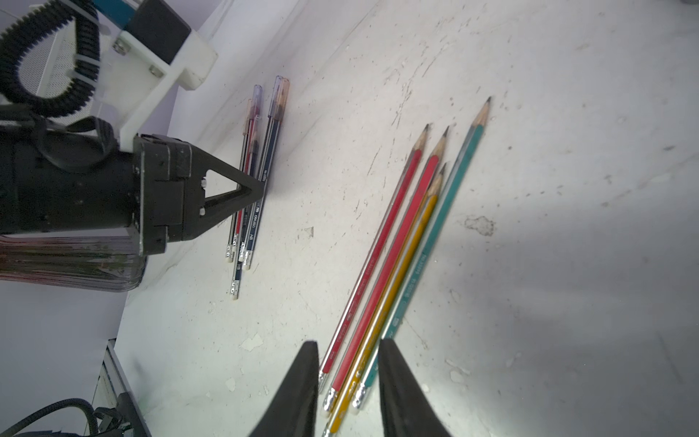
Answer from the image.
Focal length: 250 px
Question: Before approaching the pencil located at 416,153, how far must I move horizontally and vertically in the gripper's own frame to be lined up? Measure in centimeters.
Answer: 4.4 cm to the right / 5.0 cm up

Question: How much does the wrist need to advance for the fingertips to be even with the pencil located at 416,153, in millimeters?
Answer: 93 mm

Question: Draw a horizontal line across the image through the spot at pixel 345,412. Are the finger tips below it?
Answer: no

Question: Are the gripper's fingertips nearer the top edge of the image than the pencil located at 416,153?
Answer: no

